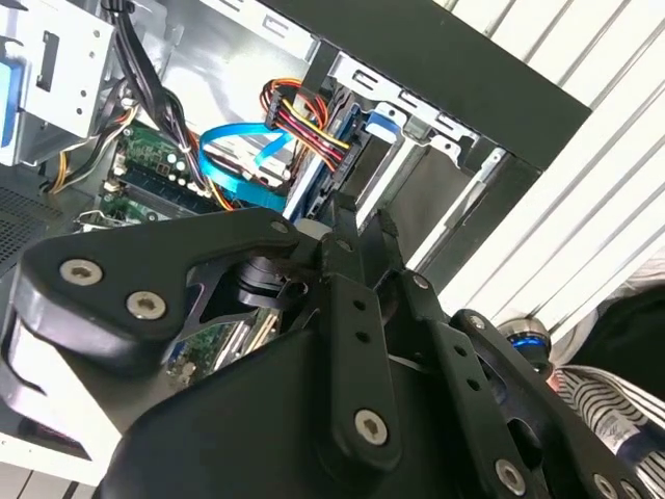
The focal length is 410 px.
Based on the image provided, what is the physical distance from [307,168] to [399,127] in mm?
62

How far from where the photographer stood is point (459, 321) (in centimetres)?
11.8

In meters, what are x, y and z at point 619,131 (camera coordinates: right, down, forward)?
(0.267, -0.107, 0.376)

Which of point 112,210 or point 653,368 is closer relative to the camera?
point 112,210

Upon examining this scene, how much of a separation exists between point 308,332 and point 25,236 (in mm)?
341

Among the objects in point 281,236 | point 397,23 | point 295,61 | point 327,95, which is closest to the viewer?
point 281,236

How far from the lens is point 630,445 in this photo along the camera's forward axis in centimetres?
62.6

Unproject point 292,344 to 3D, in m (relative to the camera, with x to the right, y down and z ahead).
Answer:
(-0.007, 0.019, 0.081)

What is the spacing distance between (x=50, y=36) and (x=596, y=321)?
2.942 feet

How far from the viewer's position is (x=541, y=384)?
101mm

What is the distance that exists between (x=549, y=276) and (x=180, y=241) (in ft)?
1.52

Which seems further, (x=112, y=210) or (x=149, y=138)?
(x=112, y=210)

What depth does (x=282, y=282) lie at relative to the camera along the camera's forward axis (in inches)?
4.59

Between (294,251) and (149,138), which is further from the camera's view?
(149,138)

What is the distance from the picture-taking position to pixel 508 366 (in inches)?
4.11

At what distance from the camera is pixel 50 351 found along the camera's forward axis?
0.07 m

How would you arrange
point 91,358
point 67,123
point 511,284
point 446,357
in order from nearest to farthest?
point 91,358
point 446,357
point 67,123
point 511,284

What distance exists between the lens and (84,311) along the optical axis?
63 millimetres

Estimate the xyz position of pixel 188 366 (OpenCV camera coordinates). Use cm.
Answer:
(-16.5, 13.8, 47.8)

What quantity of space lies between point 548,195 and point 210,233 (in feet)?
1.32

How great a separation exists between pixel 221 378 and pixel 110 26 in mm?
193

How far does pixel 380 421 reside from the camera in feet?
0.21

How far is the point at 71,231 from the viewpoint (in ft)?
1.28
